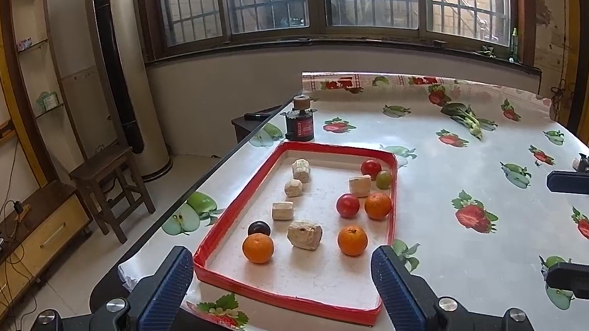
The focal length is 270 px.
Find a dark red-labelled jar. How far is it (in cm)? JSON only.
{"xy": [299, 123], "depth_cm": 54.2}
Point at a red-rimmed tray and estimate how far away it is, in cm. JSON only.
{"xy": [228, 222], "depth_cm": 34.7}
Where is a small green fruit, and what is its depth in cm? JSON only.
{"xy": [384, 180], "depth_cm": 39.0}
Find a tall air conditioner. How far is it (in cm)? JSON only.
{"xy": [124, 64], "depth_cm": 154.3}
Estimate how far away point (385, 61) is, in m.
1.344
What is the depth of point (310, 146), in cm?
48.5
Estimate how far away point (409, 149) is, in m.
0.495
